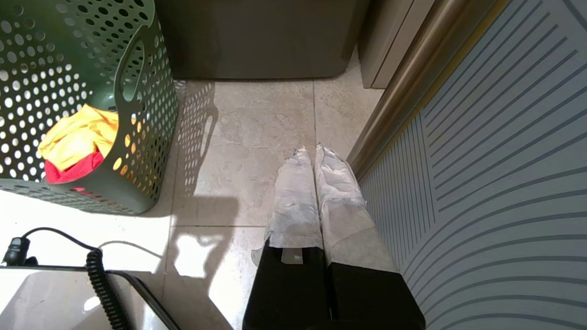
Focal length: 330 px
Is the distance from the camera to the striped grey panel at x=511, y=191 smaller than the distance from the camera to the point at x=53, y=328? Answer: yes
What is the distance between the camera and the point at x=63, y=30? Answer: approx. 0.643 metres
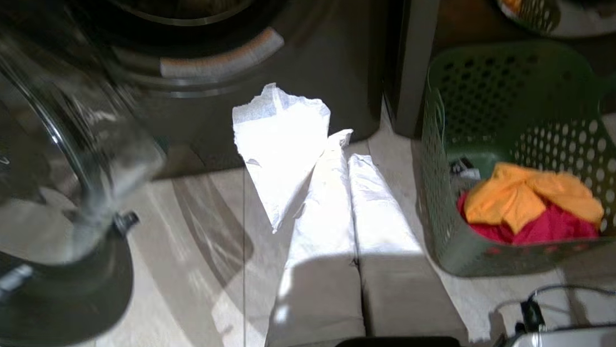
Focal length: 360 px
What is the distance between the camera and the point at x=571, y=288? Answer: approx. 0.682 metres
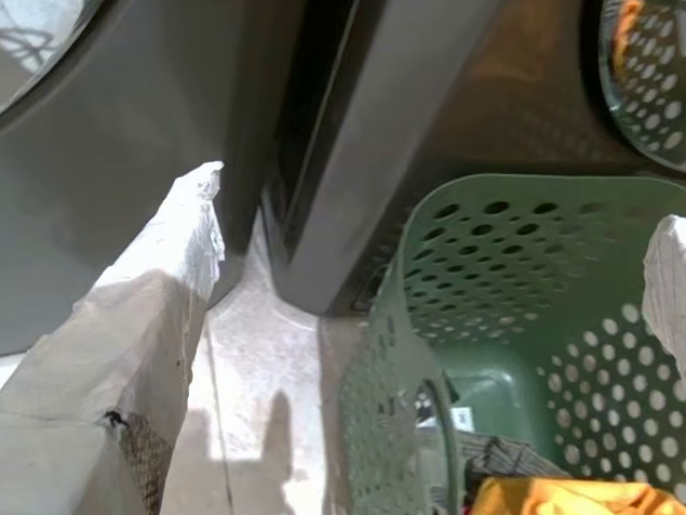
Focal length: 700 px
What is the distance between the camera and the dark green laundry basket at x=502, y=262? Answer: approx. 0.541 metres
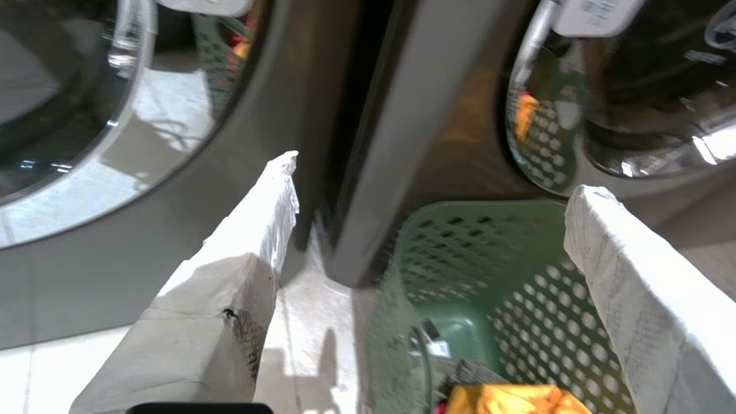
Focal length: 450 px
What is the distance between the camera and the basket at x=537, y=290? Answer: approx. 0.587 metres
